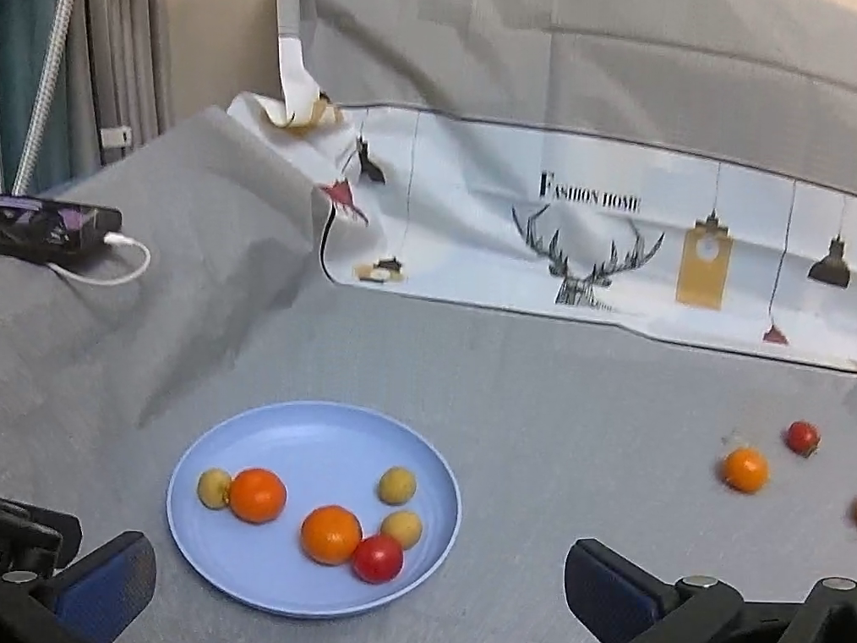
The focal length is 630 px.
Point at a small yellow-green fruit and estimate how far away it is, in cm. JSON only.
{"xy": [214, 486], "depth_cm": 42.2}
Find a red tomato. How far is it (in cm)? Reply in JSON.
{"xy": [378, 558], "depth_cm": 37.8}
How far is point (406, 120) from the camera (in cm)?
72.9
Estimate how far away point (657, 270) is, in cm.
70.3
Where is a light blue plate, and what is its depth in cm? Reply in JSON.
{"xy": [331, 452], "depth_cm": 48.0}
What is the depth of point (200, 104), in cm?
107.5
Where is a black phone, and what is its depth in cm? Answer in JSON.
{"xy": [40, 230], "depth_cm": 41.5}
